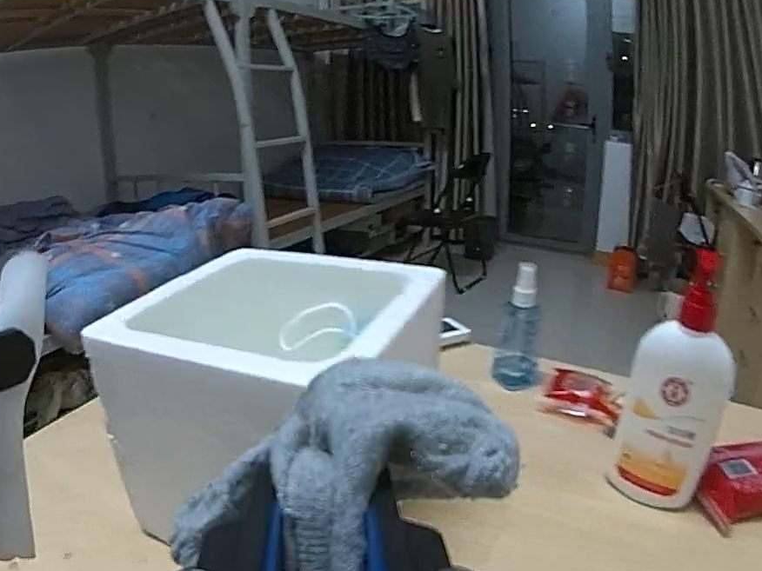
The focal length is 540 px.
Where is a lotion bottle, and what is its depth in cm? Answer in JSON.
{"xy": [685, 366], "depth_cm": 30.1}
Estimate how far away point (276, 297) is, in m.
0.41
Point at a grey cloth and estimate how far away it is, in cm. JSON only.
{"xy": [365, 417], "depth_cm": 11.7}
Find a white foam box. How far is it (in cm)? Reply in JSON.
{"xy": [197, 381], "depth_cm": 25.7}
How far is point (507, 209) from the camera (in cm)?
372.5
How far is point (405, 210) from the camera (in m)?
3.56
